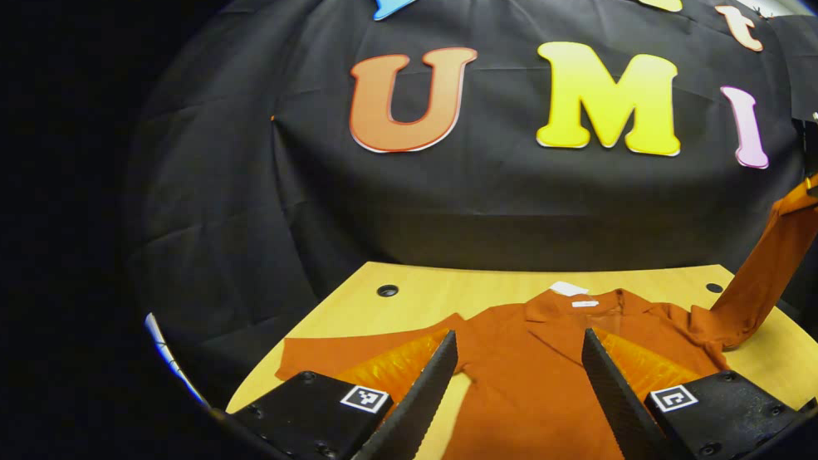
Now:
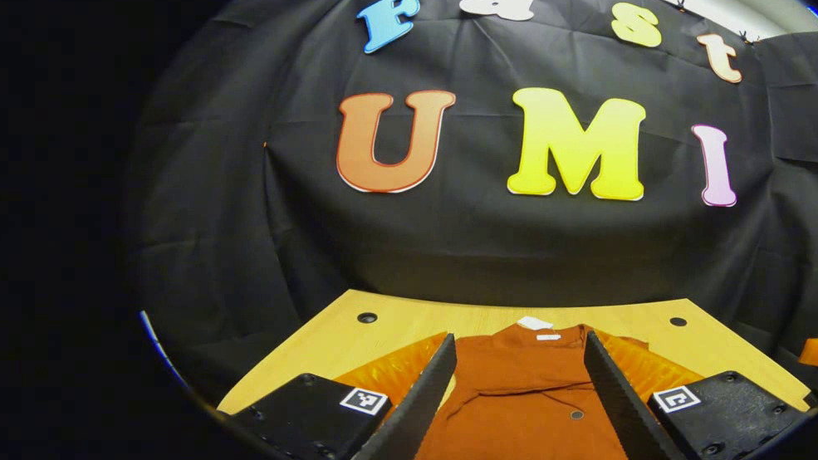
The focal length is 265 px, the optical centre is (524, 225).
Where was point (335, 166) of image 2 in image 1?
[348, 130]
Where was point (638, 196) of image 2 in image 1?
[674, 151]
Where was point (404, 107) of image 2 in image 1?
[422, 65]
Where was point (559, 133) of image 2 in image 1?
[589, 85]
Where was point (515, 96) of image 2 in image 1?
[540, 50]
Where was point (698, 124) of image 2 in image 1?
[727, 85]
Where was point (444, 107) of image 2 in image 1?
[465, 62]
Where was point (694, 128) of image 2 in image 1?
[723, 89]
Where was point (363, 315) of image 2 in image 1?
[383, 288]
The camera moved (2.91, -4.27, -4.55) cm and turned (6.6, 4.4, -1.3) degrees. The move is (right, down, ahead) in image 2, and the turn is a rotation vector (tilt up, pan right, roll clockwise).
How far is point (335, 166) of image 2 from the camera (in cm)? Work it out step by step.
In image 1: (348, 130)
Lens distortion: too large to triangulate
Depth ≈ 56.6 cm
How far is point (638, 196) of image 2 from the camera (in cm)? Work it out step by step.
In image 1: (674, 151)
Lens distortion: too large to triangulate
Depth ≈ 65.4 cm
